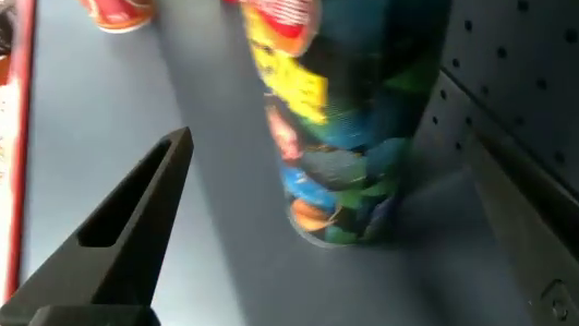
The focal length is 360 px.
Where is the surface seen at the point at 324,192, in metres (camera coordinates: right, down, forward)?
(0.018, 0.014, 0.177)

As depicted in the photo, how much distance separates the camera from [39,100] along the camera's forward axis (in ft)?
1.169

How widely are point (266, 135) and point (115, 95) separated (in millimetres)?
162

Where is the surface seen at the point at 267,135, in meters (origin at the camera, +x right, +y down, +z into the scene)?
(-0.017, -0.023, 0.296)

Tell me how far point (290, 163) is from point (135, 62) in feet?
0.901

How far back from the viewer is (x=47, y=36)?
0.417 m

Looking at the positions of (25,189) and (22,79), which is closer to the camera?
(25,189)

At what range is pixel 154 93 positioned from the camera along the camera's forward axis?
34.3 centimetres

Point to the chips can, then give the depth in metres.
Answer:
[346, 86], 0.118 metres

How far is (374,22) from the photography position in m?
0.100

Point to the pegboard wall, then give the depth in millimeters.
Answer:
(569, 64), 143 millimeters

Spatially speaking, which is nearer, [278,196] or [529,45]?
[529,45]

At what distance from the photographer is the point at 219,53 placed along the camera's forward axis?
0.364 m

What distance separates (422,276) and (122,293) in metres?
0.186

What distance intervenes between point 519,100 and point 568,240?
0.125m

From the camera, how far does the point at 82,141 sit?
1.041 ft

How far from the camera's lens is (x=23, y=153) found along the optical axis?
0.320 meters

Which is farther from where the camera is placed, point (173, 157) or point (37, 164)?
point (37, 164)

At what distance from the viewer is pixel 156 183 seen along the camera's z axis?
0.305 ft
